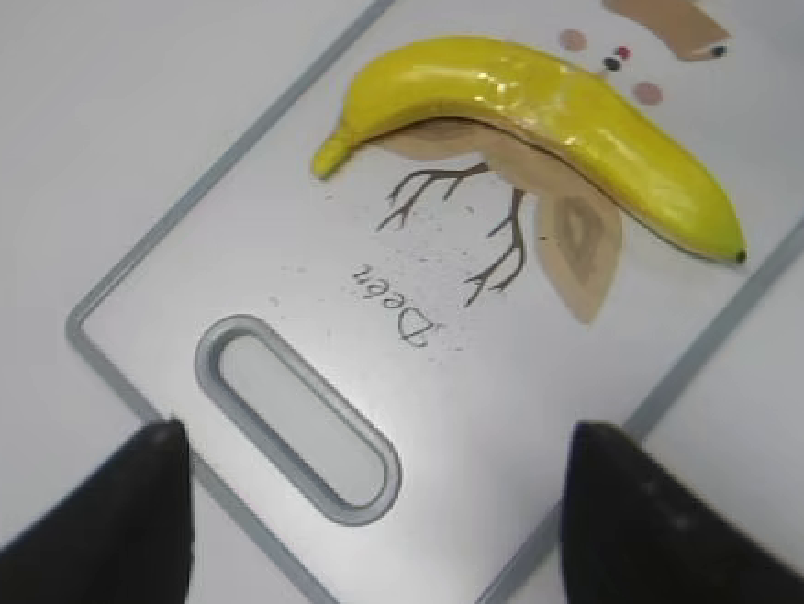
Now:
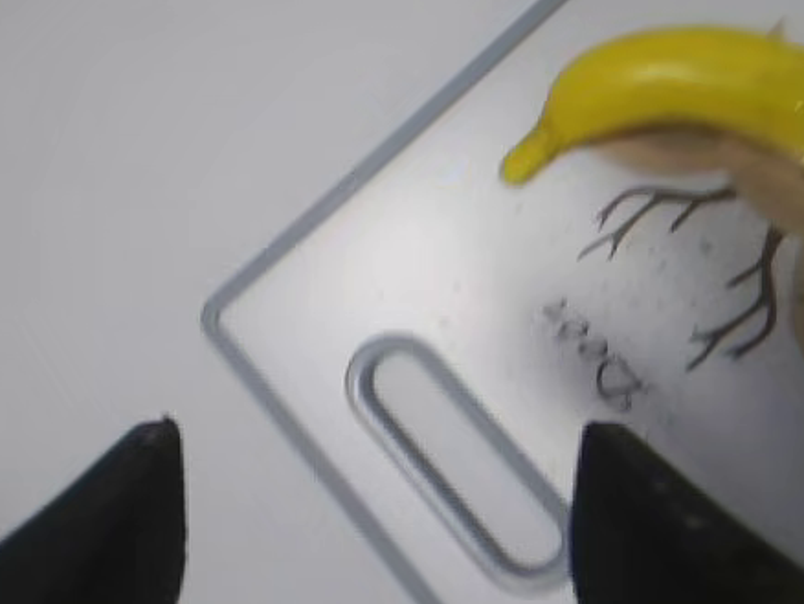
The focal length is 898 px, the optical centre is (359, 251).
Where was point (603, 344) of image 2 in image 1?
[400, 297]
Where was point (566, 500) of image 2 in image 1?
[385, 429]
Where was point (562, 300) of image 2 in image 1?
[367, 266]
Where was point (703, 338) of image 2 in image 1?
[475, 280]
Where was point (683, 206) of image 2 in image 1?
[451, 181]
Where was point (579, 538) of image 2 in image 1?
on the gripper
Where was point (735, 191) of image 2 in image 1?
[487, 165]
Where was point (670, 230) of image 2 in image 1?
[443, 200]
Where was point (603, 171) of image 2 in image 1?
[389, 160]
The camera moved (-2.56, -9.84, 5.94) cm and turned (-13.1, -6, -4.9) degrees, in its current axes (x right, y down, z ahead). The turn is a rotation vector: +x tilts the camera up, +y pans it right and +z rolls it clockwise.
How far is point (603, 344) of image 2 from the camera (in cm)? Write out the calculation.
Same point in image 1: (400, 297)
Lens distortion: small
Corrected for the turn = (400, 297) rotated by (13.1, 6, 4.9) degrees = (501, 97)
Parallax in y = 97 - 344 = -247 px
Pixels from centre = 97 - 251 = -154 px
Depth = (focal length * move down - pixels from centre * move ahead) / parallax = (898 * (-9.84) - (-154) * 5.94) / (-247) = (-8836.32 - (-914.76)) / (-247) = -7921.56 / (-247) = 32.1 cm
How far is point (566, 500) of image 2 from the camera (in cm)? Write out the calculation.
Same point in image 1: (385, 429)
Lens distortion: small
Corrected for the turn = (385, 429) rotated by (13.1, 6, 4.9) degrees = (472, 228)
Parallax in y = 228 - 500 = -272 px
Pixels from centre = 228 - 251 = -23 px
Depth = (focal length * move down - pixels from centre * move ahead) / parallax = (898 * (-9.84) - (-23) * 5.94) / (-272) = (-8836.32 - (-136.62)) / (-272) = -8699.7 / (-272) = 32.0 cm
